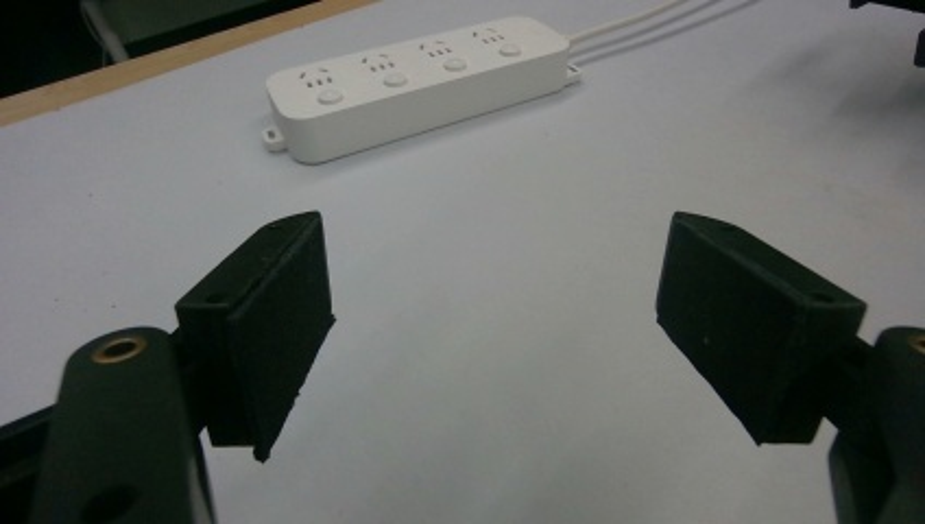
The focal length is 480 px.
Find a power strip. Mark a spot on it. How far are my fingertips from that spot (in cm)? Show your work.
Where the fingertips would meet: at (483, 241), depth: about 10.8 cm
Power strip: at (358, 101), depth: about 27.9 cm
Ahead = object depth - fingertip depth = 27.9 - 10.8 = 17.1 cm
Right of the fingertips: about -6.6 cm
Down from the fingertips: about -9.0 cm
Total distance = sqrt(ahead^2 + right^2 + down^2) = sqrt(17.1^2 + (-6.6)^2 + (-9.0)^2) = 20.4 cm
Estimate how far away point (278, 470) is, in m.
0.168
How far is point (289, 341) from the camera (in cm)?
8.8
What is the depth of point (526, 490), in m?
0.162
